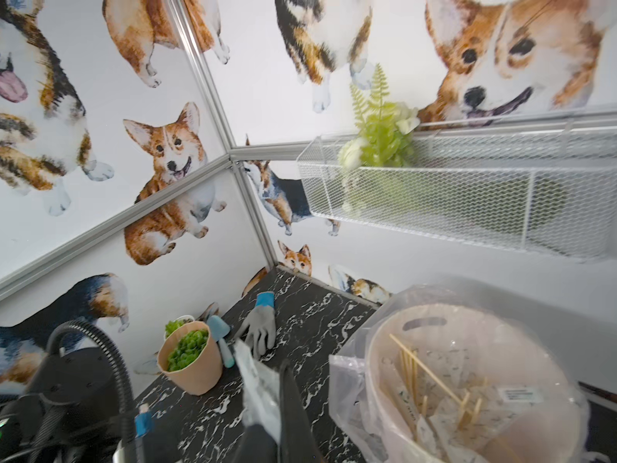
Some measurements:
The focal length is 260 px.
Question: So which is further, pixel column 376, row 356 or pixel column 328, row 110?
Answer: pixel column 328, row 110

Question: Pixel column 27, row 407 vs pixel column 44, row 306, which is nearer the lens?
Answer: pixel column 27, row 407

Question: Does pixel column 435, row 431 appear deeper in the image than pixel column 152, row 276? Yes or no?
Answer: no

Question: What's the camera depth reading for pixel column 190, row 286? Use cm. Round it.
Answer: 77 cm

Question: Could you tell me how far apart pixel column 435, row 431 and pixel column 190, row 286 really are? Use cm. Round it.
Answer: 70 cm

